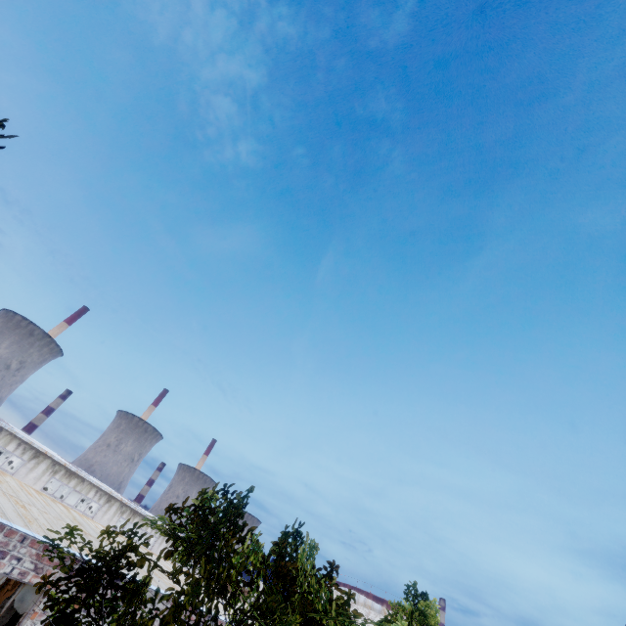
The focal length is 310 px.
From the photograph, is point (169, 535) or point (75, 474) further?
point (75, 474)

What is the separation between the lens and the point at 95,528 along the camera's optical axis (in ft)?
40.1

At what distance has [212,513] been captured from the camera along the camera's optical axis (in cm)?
732

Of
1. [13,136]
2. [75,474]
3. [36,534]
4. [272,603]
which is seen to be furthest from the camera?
[75,474]

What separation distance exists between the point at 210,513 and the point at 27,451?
88.0ft

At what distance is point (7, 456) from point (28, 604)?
27018 millimetres

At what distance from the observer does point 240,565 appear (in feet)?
18.2

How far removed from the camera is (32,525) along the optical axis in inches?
307

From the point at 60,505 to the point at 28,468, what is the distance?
1791cm

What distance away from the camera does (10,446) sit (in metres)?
23.5

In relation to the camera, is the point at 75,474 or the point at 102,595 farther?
the point at 75,474

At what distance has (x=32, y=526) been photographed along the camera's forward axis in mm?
7738

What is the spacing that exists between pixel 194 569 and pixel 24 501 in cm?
769

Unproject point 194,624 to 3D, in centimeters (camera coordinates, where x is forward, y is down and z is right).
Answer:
(529, 527, -201)

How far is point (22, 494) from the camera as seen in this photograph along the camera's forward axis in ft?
32.9

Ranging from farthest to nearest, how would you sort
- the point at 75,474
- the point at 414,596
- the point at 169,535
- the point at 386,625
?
the point at 75,474 > the point at 414,596 > the point at 169,535 > the point at 386,625

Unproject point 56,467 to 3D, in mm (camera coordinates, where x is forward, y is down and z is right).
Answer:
(25797, 12697, -21161)

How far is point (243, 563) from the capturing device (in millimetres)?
5617

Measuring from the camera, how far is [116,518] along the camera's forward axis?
1163 inches

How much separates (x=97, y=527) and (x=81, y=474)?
744 inches

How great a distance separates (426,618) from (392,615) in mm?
1859

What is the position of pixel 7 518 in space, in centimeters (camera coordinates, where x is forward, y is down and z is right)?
(712, 468, -695)

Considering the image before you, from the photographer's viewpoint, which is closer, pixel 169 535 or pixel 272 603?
pixel 272 603
